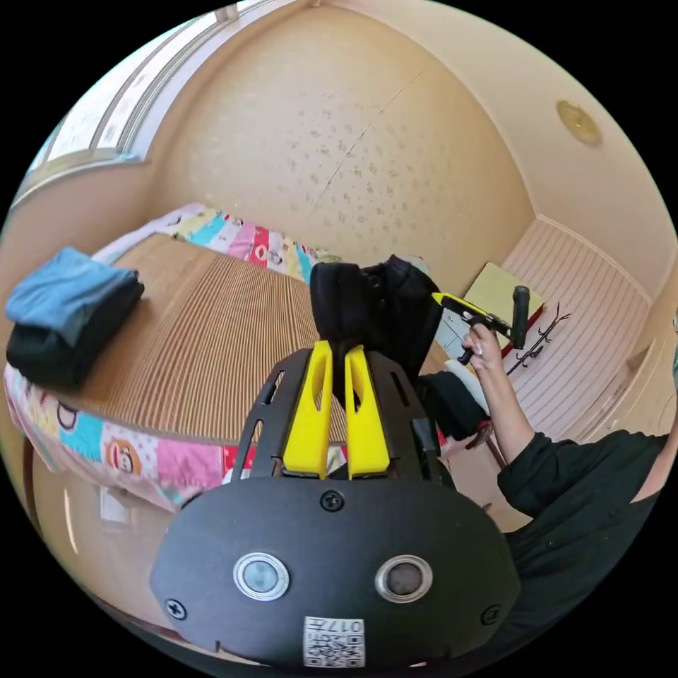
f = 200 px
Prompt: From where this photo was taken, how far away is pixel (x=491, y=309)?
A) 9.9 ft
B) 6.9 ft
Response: B

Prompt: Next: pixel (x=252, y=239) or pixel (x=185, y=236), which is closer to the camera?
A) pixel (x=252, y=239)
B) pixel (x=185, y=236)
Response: B

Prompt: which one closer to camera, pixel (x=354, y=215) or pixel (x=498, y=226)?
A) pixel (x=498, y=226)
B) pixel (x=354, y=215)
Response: B

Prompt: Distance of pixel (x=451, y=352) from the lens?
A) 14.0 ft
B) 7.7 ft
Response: B

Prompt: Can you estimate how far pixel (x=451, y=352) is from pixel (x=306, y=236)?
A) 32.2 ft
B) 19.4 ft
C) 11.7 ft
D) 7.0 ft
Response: D

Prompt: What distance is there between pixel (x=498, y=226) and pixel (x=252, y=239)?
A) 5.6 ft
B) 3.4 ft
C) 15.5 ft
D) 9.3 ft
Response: D

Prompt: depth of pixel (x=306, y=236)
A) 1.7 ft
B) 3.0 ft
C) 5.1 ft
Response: C

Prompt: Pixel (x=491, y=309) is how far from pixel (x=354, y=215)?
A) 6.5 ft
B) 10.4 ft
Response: A

